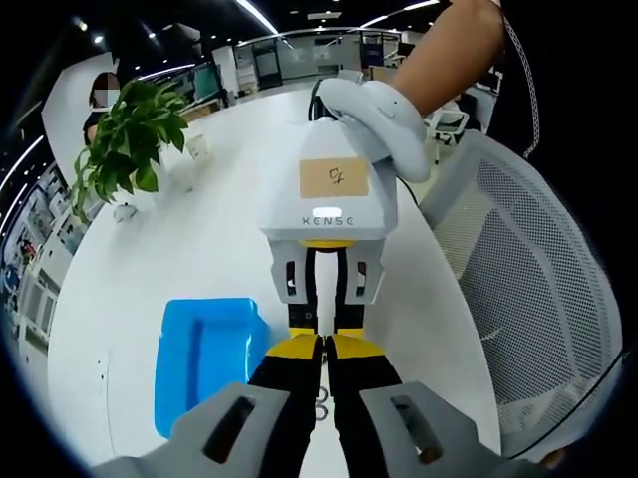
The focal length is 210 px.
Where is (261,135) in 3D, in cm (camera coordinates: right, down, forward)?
(-20.6, -34.9, 62.6)

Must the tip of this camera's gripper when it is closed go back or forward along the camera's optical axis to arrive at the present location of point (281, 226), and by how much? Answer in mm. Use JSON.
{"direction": "back", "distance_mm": 37}

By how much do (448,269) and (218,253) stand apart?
34.0cm

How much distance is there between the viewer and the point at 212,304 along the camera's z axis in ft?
0.630

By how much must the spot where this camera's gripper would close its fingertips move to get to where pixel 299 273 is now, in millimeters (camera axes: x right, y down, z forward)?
(-21, -34, 37)

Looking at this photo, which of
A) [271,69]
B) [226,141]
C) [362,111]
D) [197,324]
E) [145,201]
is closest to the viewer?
[362,111]

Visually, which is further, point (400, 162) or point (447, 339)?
point (447, 339)

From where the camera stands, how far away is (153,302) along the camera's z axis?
25.1 cm

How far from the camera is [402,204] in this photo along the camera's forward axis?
33.5 centimetres

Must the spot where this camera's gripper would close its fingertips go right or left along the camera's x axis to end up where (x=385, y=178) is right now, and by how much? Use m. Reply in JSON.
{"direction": "right", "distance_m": 0.025}

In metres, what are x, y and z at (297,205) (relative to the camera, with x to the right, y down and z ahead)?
(-0.009, -0.013, 0.077)

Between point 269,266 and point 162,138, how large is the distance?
394 millimetres

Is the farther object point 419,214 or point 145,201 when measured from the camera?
point 145,201

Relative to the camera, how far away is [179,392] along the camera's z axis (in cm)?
14.9

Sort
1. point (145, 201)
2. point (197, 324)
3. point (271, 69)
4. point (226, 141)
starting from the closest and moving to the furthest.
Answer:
point (197, 324) → point (145, 201) → point (226, 141) → point (271, 69)

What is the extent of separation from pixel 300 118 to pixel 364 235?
787 mm

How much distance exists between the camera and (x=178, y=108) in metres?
0.333

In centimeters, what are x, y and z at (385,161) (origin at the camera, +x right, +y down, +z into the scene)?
(2.9, -3.6, 9.1)

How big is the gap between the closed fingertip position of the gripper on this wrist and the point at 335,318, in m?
0.046

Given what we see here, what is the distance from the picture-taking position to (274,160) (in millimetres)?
79

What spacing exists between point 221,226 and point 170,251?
11.7 centimetres

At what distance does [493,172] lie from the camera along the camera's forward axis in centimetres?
20.9

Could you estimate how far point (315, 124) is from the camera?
0.261 feet

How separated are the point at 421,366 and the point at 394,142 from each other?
0.702 ft

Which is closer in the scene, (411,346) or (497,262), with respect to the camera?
(411,346)

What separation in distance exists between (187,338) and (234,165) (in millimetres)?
439

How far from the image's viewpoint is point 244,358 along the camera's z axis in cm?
19.7
